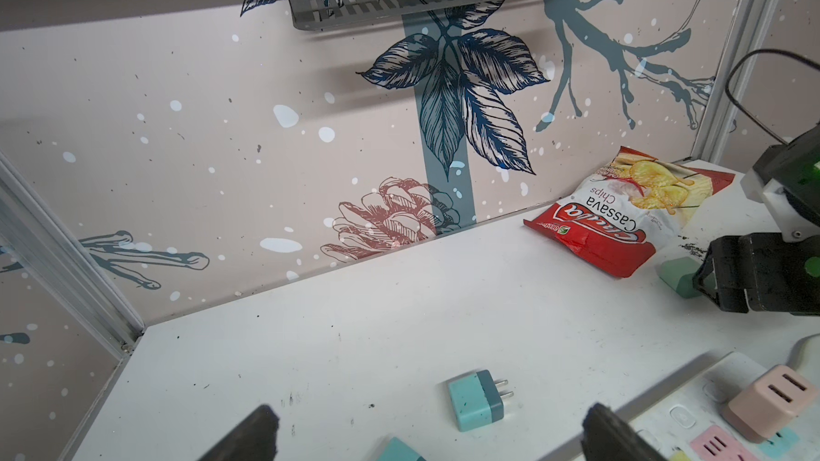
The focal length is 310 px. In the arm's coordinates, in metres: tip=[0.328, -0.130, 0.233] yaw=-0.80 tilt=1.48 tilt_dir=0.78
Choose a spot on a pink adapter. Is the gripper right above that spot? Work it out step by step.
Pink adapter: at (780, 394)
Going straight down, the gripper lands: below the image
Offset right in the image ≈ 0.243 m
Offset up in the image ≈ 0.081 m
Image right, in the arm's axes = (cos(yaw), sin(yaw)) = (cos(-0.80), sin(-0.80)) = (0.697, -0.717)
Image up, in the arm's axes = (-sin(yaw), cos(yaw)) = (0.717, 0.697)
Move = offset right × image right + offset up × image up = 0.243 × (0.697, -0.717) + 0.081 × (0.717, 0.697) = (0.227, -0.118) m
Target = tip + move = (0.328, -0.130) + (0.227, -0.118) = (0.555, -0.248) m
Length of the move = √(0.227² + (-0.118)²) = 0.256 m
Lined up (within 0.02 m)? 0.256 ≥ 0.02, so no
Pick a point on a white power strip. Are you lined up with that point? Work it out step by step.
White power strip: at (682, 426)
Going straight down, the gripper lands: below the image
Offset right in the image ≈ 0.190 m
Offset up in the image ≈ 0.086 m
Image right, in the arm's axes = (cos(yaw), sin(yaw)) = (cos(-0.80), sin(-0.80)) = (0.697, -0.717)
Image up, in the arm's axes = (-sin(yaw), cos(yaw)) = (0.717, 0.697)
Move = offset right × image right + offset up × image up = 0.190 × (0.697, -0.717) + 0.086 × (0.717, 0.697) = (0.194, -0.076) m
Target = tip + move = (0.328, -0.130) + (0.194, -0.076) = (0.522, -0.206) m
Length of the move = √(0.194² + (-0.076)²) = 0.208 m
Lined up (within 0.02 m)? 0.208 ≥ 0.02, so no
